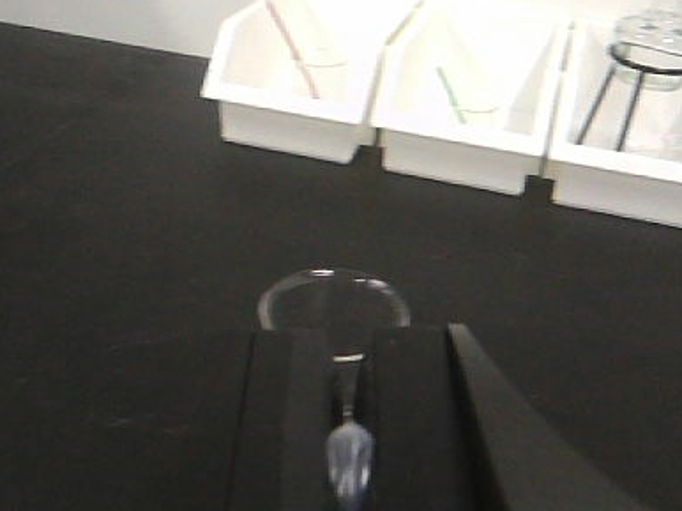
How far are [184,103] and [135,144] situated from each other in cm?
10.6

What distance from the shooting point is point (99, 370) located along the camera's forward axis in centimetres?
53.9

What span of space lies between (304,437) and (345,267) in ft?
1.826

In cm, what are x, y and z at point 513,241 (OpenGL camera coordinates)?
(13.9, 1.1, -70.5)

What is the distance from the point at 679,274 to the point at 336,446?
0.631 metres

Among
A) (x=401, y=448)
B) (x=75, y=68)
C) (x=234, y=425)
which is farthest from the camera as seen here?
(x=75, y=68)

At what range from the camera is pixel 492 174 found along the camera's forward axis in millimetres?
765

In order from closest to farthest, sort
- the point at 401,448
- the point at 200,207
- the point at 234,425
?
the point at 401,448 < the point at 234,425 < the point at 200,207

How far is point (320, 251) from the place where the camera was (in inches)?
26.38

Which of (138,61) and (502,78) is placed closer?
(502,78)

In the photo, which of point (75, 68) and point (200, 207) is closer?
point (200, 207)

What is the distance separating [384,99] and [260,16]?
17.0cm

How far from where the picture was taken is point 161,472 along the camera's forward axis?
47.5cm

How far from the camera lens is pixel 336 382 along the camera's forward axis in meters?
0.109

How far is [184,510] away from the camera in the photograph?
45.5 centimetres

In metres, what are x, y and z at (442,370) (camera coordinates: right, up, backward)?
(0.012, -0.013, -0.103)

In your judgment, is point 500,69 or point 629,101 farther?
point 500,69

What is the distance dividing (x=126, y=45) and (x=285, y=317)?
2.209 ft

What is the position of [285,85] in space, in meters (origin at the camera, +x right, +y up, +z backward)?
(-0.056, 0.170, -0.861)

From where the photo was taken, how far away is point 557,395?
0.553m

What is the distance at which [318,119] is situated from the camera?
76.8cm

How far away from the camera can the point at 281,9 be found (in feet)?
2.880

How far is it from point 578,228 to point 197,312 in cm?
33.1
